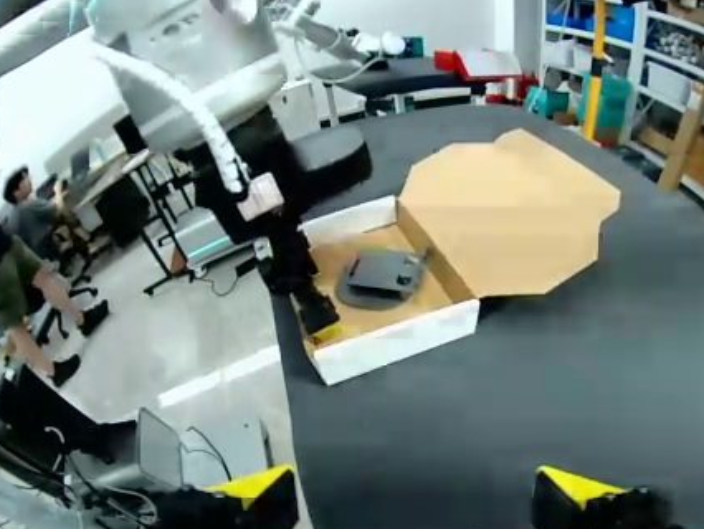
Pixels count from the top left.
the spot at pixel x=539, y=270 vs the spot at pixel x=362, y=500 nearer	The spot at pixel x=362, y=500.
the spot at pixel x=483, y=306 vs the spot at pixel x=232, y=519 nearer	The spot at pixel x=232, y=519.
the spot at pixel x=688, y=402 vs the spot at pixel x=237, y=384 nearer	The spot at pixel x=688, y=402.
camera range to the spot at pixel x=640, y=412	8 in.
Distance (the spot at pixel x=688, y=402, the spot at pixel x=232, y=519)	14 in.
